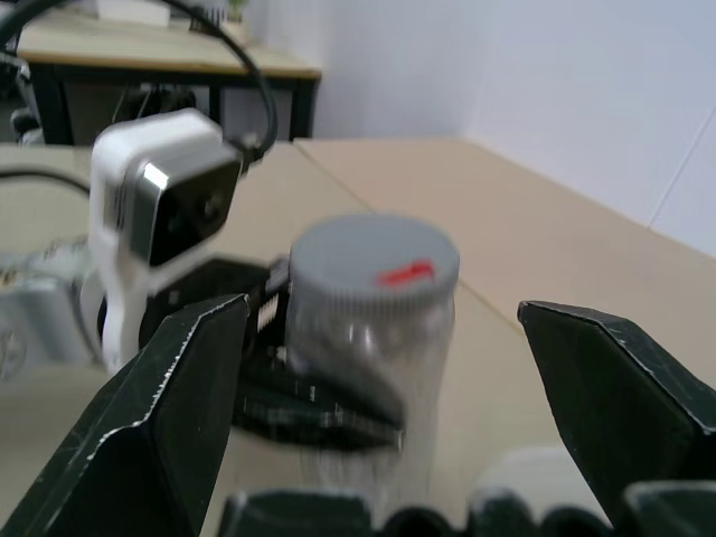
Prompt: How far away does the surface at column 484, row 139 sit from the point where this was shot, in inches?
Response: 33.4 inches

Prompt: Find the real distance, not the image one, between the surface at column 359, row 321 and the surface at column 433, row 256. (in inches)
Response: 1.1 inches

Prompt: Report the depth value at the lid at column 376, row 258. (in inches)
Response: 4.5 inches

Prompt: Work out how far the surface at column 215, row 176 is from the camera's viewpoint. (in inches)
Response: 5.8 inches

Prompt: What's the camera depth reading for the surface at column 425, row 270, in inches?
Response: 4.4 inches

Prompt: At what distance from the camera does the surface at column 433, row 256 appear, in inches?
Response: 4.6 inches

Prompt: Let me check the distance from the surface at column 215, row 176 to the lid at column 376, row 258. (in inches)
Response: 2.6 inches

